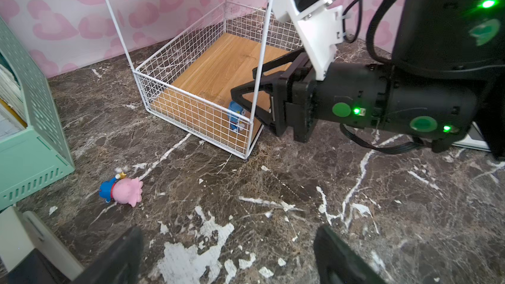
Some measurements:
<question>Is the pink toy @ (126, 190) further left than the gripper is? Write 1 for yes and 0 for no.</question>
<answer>1</answer>
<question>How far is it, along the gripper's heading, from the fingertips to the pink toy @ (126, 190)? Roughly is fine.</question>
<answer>Roughly 12 cm ahead of the tips.</answer>
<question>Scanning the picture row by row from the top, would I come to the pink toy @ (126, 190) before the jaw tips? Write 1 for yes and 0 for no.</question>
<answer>1.</answer>
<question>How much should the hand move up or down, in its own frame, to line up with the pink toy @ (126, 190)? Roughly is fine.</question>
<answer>It's 10 cm down in the gripper's frame.</answer>
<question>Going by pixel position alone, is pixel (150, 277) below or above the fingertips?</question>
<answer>In the picture, pixel (150, 277) is below the fingertips.</answer>
